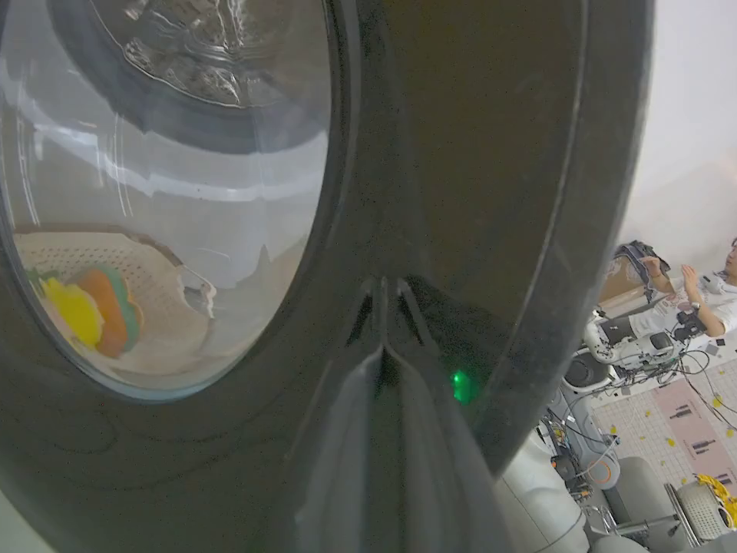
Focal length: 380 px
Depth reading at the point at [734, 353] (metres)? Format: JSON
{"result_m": 3.24}

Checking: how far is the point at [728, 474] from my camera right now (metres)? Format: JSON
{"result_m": 2.97}

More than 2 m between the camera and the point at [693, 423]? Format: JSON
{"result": true}

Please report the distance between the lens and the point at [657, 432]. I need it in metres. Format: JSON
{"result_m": 3.37}

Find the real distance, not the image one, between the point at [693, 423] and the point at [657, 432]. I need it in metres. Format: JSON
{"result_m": 0.32}

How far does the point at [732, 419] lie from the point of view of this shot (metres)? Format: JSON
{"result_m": 3.09}

